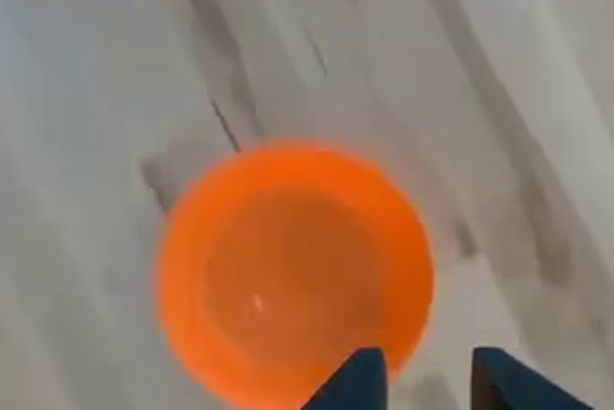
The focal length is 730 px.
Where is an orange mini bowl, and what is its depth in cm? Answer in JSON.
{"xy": [294, 286], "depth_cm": 34.8}
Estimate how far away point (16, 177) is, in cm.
33.2
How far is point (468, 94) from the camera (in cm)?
36.2
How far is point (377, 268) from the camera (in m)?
0.35
